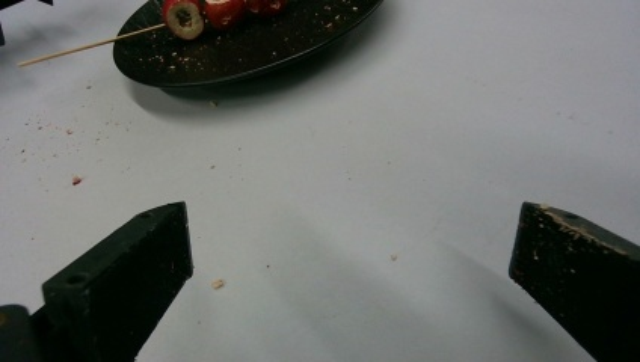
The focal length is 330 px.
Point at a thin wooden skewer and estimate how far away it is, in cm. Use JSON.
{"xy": [38, 59], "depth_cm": 30.5}
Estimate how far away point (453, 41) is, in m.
0.193
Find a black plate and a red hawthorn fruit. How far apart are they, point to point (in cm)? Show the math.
Black plate: at (165, 62), depth ≈ 22.1 cm
Red hawthorn fruit: at (187, 17), depth ≈ 23.5 cm
Difference in the image plane ≈ 3.9 cm
Depth difference = 23.5 - 22.1 = 1.4 cm
Total distance = √(difference in the image plane² + depth difference²) = √(3.9² + 1.4²) = 4.1 cm
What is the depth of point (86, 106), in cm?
23.6
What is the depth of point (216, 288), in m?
0.127
